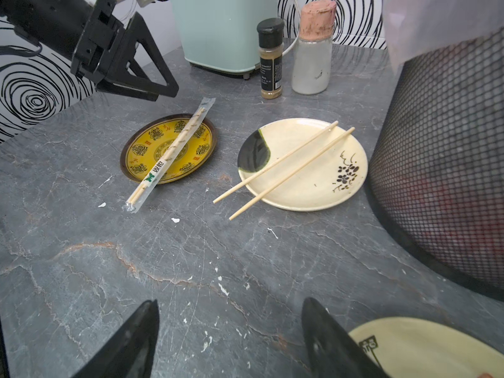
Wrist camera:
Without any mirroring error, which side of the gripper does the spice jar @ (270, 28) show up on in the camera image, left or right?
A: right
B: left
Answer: A
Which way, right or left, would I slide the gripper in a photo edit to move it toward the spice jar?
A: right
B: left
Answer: A
